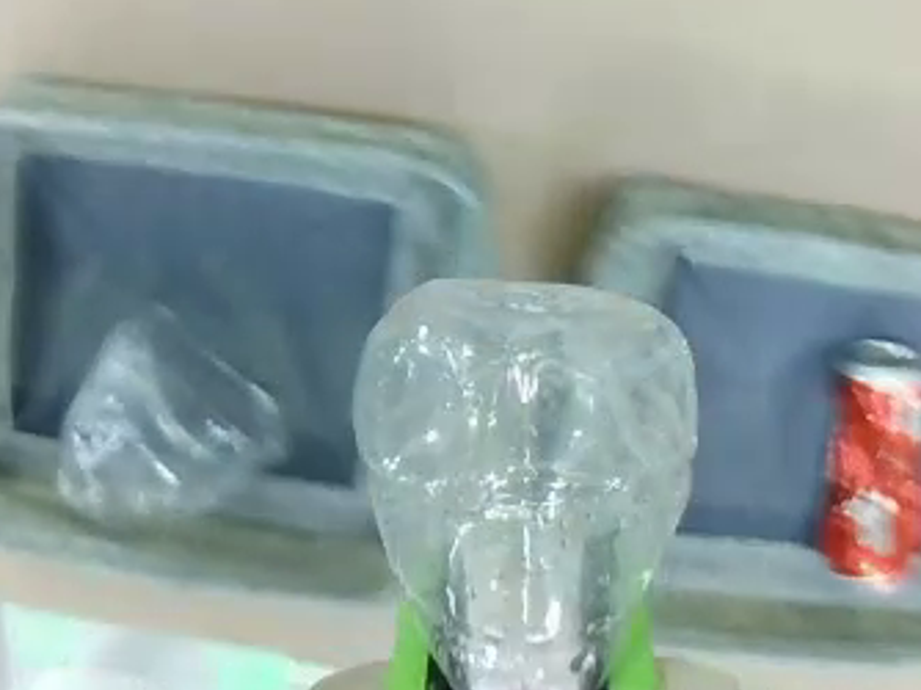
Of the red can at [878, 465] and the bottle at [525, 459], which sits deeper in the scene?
Of the red can at [878, 465] and the bottle at [525, 459], the one with the larger depth is the red can.
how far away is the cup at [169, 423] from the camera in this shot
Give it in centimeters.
Measured from the camera, the cup at [169, 423] is 48.3 centimeters away.
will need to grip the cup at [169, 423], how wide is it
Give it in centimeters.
The true width of the cup at [169, 423] is 9.5 centimeters.
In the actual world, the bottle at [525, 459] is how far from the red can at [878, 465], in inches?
The Euclidean distance from the bottle at [525, 459] to the red can at [878, 465] measures 16.8 inches.
